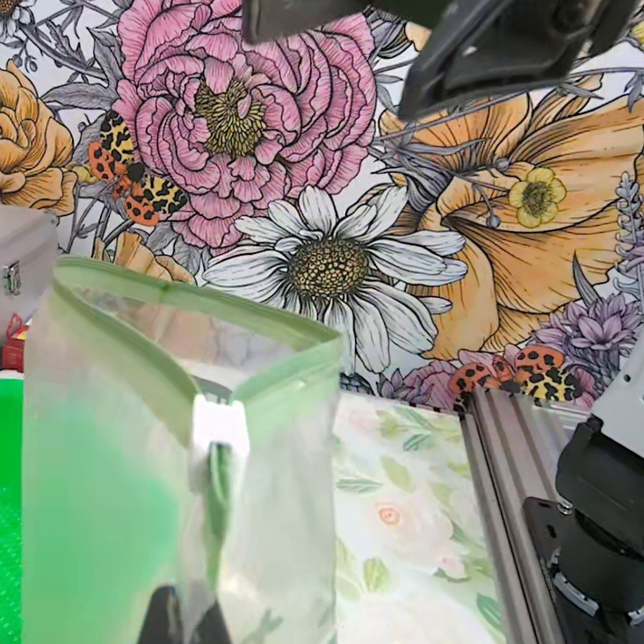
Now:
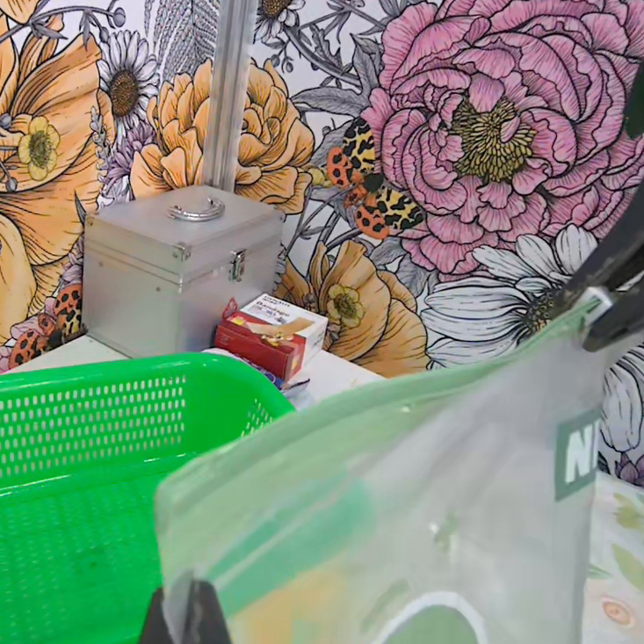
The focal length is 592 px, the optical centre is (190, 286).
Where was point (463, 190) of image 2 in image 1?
[216, 168]
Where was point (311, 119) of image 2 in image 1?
[65, 117]
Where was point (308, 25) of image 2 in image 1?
[44, 21]
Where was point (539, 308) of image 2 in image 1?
[296, 264]
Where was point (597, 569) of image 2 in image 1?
[371, 483]
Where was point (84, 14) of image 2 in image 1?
out of view
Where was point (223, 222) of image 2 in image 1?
out of view
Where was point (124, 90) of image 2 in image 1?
out of view
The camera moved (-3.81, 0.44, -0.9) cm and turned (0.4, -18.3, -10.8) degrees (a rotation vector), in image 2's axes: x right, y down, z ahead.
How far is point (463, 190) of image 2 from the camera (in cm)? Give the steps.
Same point in image 1: (216, 168)
Lens distortion: small, but non-square pixels can throw off triangulation
Estimated depth ≈ 75.0 cm
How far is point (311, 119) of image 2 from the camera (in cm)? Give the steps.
Same point in image 1: (65, 117)
Lens distortion: small, but non-square pixels can throw off triangulation
Estimated depth ≈ 84.9 cm
